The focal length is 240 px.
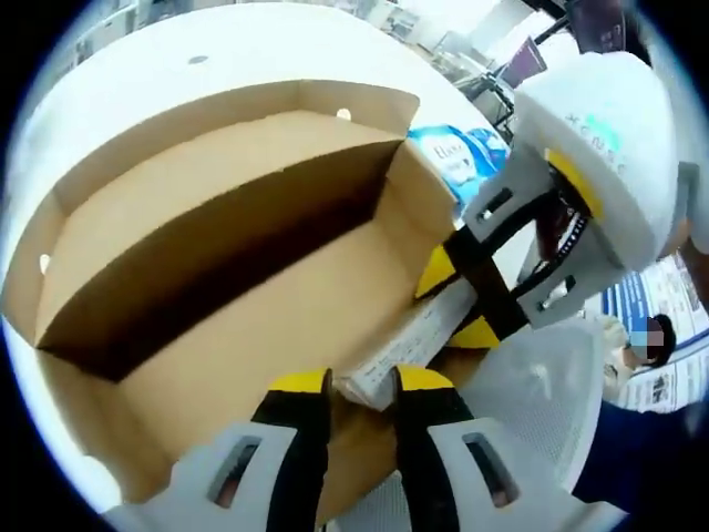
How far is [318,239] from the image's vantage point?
0.639 ft

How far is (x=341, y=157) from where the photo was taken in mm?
134

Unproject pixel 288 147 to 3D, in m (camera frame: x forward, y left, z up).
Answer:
(0.125, 0.046, 0.071)

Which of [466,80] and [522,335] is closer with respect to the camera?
[522,335]

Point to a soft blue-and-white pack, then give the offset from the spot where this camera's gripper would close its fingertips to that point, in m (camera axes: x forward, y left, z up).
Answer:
(460,150), offset (0.163, -0.142, 0.214)

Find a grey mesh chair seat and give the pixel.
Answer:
(532, 399)

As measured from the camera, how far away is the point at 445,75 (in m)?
1.70

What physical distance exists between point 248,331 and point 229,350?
0.068 feet

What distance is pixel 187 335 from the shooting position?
127 mm

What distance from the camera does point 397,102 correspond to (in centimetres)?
15.5

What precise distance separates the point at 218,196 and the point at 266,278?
88mm

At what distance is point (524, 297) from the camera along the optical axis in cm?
10.1

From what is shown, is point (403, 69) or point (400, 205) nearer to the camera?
point (400, 205)

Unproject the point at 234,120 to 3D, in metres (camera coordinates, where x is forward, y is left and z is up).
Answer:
(0.178, 0.131, 0.146)

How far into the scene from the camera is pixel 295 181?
123 mm

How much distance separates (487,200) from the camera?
0.11 m

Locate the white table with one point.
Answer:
(144, 67)

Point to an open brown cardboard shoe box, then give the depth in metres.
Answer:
(211, 111), 0.153 metres

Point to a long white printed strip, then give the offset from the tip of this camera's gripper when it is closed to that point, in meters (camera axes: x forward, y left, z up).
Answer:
[404, 338], offset (0.006, -0.027, 0.007)

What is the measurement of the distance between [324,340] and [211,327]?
0.09 metres

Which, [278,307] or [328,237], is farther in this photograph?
[328,237]

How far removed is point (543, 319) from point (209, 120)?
0.30 metres
